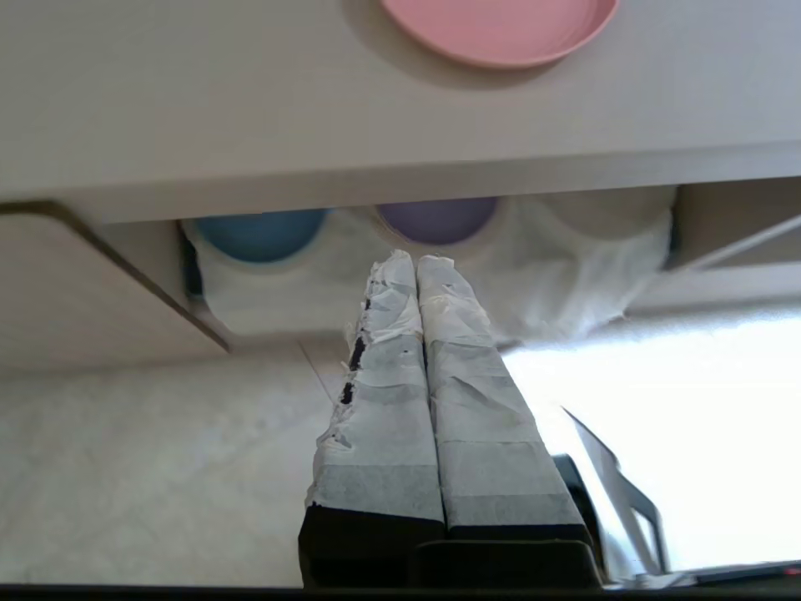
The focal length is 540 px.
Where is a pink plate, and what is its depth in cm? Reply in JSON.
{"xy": [500, 34], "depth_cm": 40.5}
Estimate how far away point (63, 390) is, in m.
1.23
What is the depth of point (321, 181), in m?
0.39
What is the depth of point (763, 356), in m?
1.33
